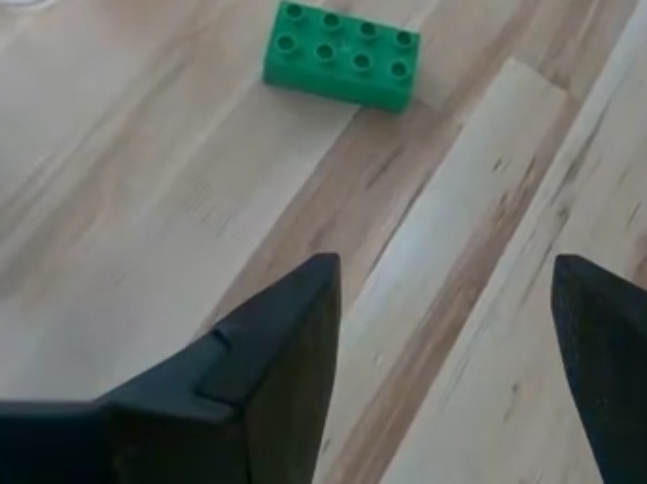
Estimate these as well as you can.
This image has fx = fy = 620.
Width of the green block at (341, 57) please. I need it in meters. 0.036 m or so.
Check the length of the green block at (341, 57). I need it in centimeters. Maybe 6.3 cm.
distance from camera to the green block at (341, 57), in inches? Estimated at 10.4 in.
